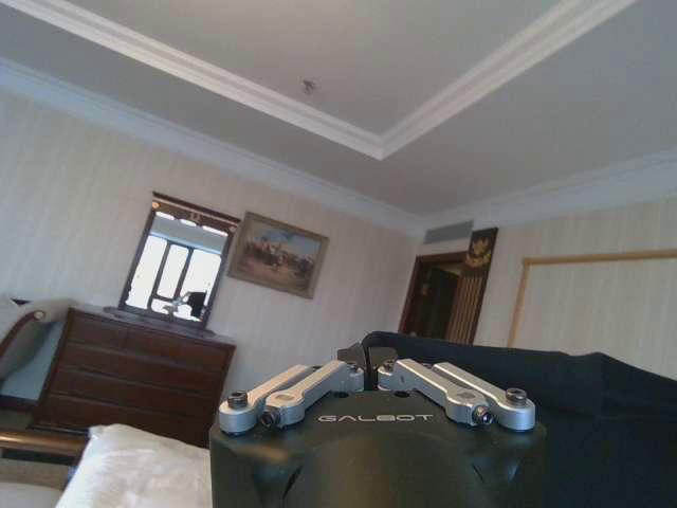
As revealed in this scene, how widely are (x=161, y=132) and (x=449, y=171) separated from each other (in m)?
2.374

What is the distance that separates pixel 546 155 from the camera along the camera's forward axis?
2.439 m

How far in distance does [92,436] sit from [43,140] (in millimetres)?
2626

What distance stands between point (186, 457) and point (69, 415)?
178.3 cm

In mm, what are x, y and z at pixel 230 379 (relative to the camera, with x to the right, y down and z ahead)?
(-946, 1035, 3592)

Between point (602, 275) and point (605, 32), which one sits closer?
point (605, 32)

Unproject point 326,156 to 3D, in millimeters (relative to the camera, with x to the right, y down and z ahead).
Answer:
(-108, -818, 3314)

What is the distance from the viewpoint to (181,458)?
1498mm

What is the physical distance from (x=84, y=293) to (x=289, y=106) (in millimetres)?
2145

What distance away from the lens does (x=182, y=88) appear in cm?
277.9

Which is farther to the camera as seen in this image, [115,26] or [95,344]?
[95,344]

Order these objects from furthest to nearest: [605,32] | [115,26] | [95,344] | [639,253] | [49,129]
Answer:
[49,129] > [95,344] > [115,26] > [639,253] > [605,32]

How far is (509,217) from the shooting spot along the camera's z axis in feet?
10.188

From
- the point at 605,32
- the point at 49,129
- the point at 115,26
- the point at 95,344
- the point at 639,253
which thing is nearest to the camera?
the point at 605,32

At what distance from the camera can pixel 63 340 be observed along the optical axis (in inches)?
109.05

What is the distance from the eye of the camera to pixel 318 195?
3.947m

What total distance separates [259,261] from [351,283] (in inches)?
35.63

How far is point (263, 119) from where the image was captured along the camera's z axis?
115.82 inches

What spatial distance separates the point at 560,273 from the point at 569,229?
0.937ft

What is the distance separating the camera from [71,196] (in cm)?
323.8

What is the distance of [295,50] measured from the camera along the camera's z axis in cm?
226.1

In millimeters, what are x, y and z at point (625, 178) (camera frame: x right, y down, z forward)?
(1596, -452, 2313)

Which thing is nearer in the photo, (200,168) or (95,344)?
(95,344)
